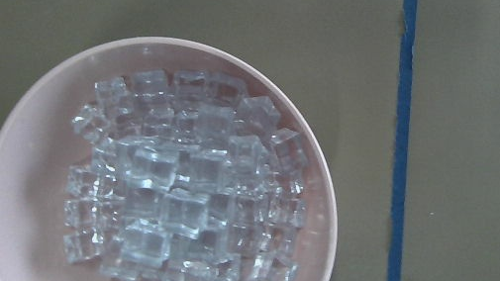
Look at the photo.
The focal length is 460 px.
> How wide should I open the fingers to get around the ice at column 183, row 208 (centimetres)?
3 centimetres.
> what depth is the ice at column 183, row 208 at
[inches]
12 inches.
